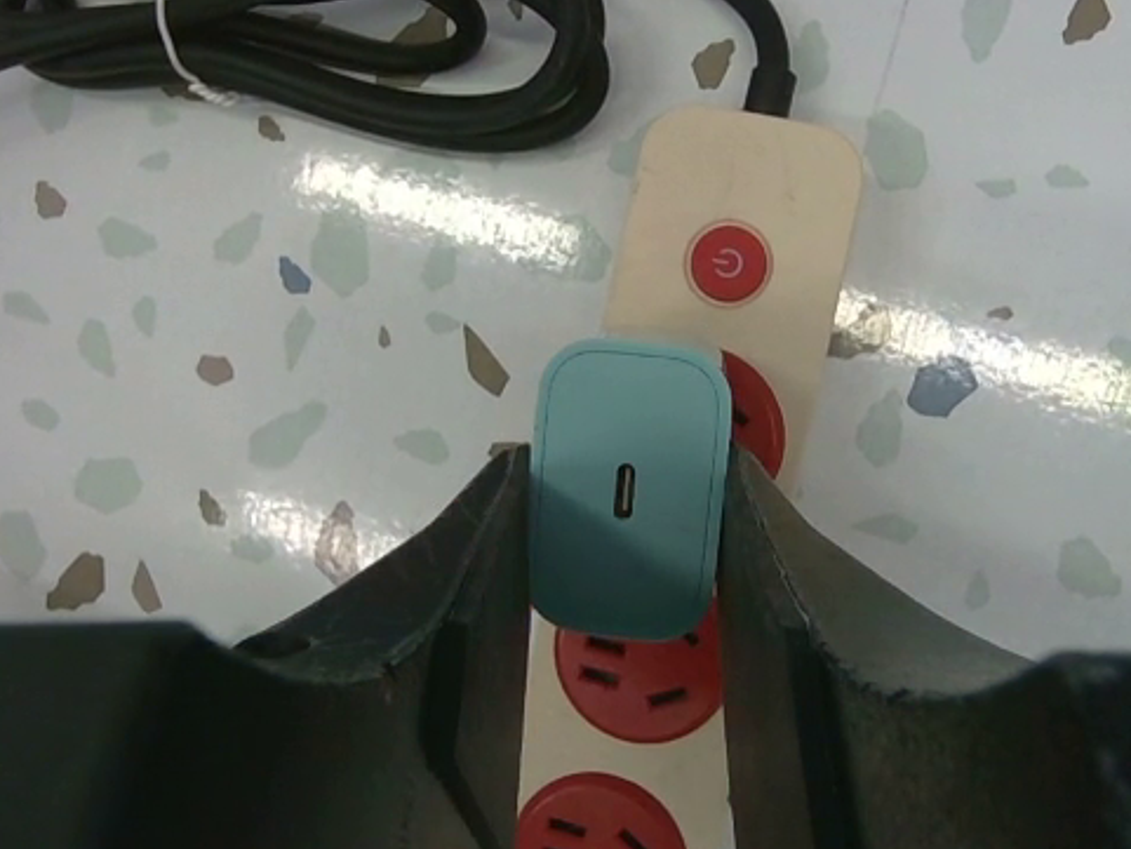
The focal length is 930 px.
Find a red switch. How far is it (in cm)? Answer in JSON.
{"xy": [725, 255], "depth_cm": 18.6}
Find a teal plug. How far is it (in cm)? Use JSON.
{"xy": [631, 419], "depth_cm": 12.9}
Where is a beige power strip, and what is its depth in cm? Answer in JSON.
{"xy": [746, 201], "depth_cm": 18.5}
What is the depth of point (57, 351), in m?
0.242
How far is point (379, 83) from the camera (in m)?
0.227
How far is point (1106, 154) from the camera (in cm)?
20.2
